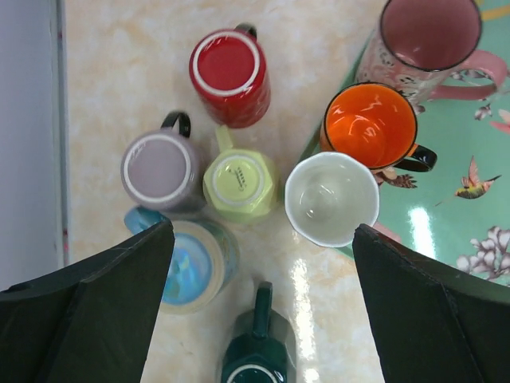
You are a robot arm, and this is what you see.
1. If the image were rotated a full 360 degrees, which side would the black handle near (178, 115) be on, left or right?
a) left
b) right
a) left
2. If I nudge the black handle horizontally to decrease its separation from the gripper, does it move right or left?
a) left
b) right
b) right
